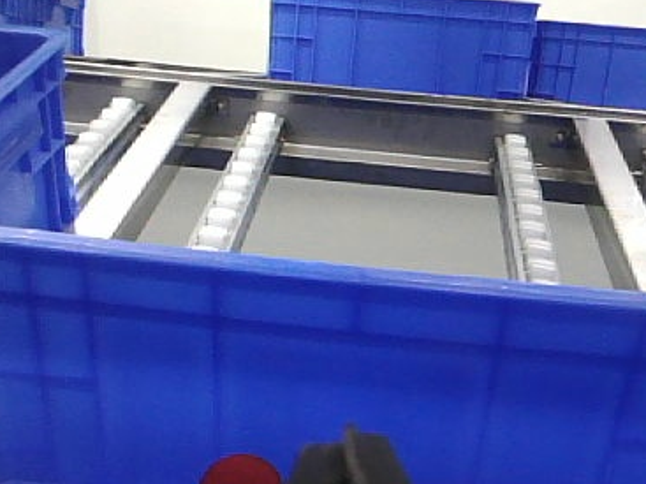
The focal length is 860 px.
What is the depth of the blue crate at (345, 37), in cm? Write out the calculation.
Real size ≈ 42.7 cm
Opposite edges: (271, 31), (531, 52)
Size in the image = sqrt((531 - 271)^2 + (52 - 31)^2) = 261 px
Depth = focal length * real size / size in the image = 860 * 42.7 / 261 = 140.7 cm
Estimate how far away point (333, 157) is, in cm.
108.5
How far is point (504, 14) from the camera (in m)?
1.400
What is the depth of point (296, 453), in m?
0.466
